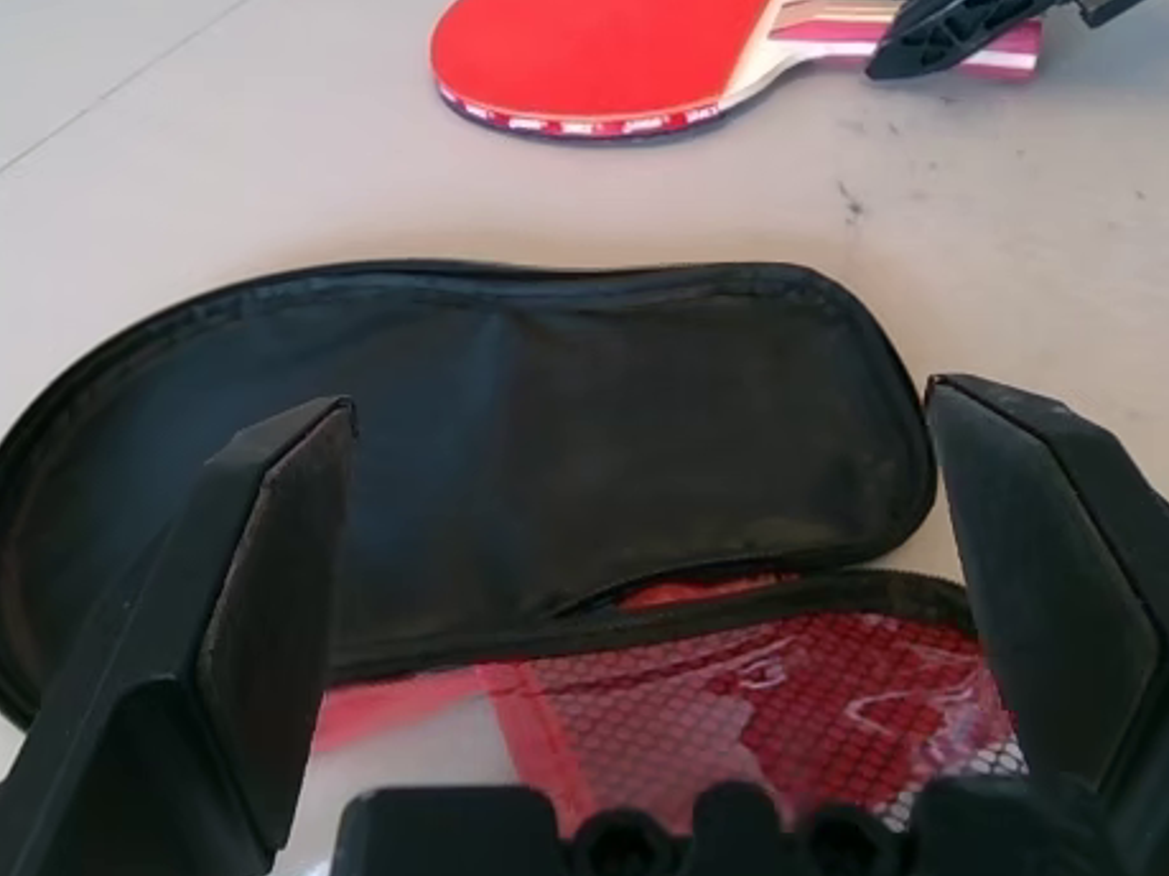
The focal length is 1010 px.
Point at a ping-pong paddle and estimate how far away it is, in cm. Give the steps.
Location: (625, 34)
Endpoints: (431, 61), (894, 3)
Size in the image = √((894 - 431)² + (61 - 3)²) = 467 px
Real size ≈ 19.3 cm
Depth = focal length × real size / size in the image = 1010 × 19.3 / 467 = 41.7 cm
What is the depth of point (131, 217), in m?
0.40
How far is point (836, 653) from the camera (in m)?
0.23
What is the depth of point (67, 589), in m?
0.27
